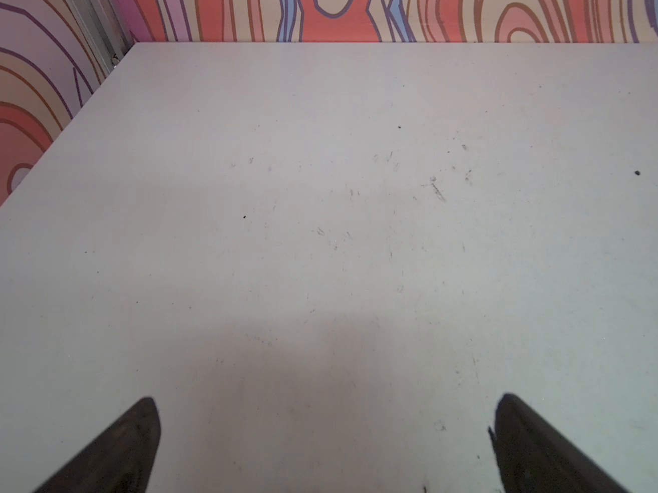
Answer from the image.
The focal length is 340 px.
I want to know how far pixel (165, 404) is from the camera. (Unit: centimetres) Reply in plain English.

It's roughly 16 centimetres from the lens.

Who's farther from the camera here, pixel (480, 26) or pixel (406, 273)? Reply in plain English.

Pixel (480, 26), I'd say.

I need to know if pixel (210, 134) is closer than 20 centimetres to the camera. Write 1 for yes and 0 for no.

0

